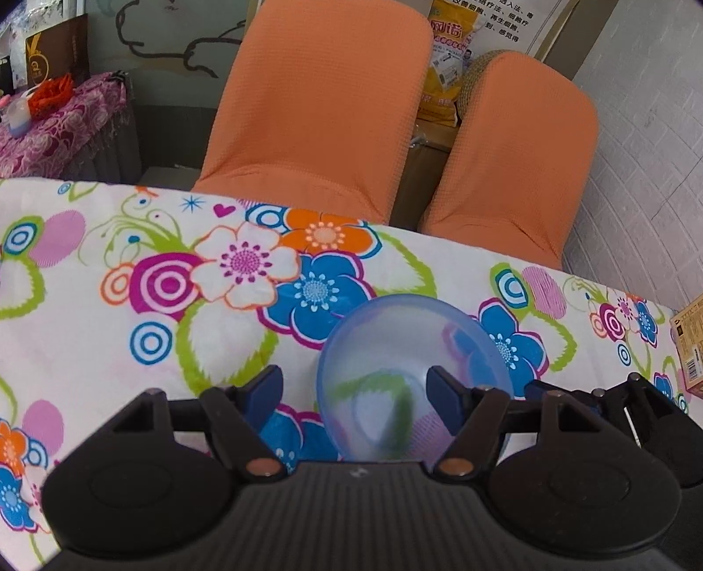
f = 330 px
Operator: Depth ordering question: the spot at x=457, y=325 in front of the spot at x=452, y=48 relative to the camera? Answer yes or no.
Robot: Yes
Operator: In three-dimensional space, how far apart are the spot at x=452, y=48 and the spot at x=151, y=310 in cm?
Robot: Best guess: 97.8cm.
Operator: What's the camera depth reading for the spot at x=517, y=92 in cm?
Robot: Approximately 51.9cm.
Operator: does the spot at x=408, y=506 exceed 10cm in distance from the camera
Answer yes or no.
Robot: No
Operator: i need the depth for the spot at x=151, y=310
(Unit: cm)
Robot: Looks like 16.5cm.
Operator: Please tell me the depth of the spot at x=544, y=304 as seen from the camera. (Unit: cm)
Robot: About 26.2cm.
